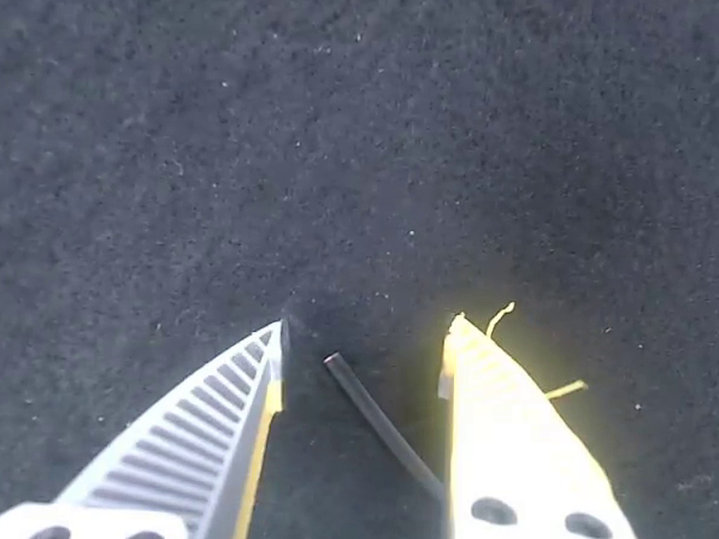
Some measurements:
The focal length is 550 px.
I need to know which of point (34,164) and point (559,526) is farther from the camera.
A. point (559,526)
B. point (34,164)
Answer:
B
Find out if point (5,112) is farther than 60 millimetres from the camera
A. No
B. Yes
Answer:
B
point (575,331) or point (224,467) nearer to camera
A. point (224,467)
B. point (575,331)
Answer:
A
Given 67 millimetres, is point (290,349) nearer the camera than that?
A. No
B. Yes
Answer:
A
Tell me how far into the scene point (260,187) sits, measured from the camera.
A. 263 millimetres
B. 126 millimetres
C. 60 millimetres
Answer:
B
Quick check: how far is point (5,112) from point (559,526)?
A. 127 millimetres
B. 374 millimetres
C. 642 millimetres
D. 218 millimetres
Answer:
A
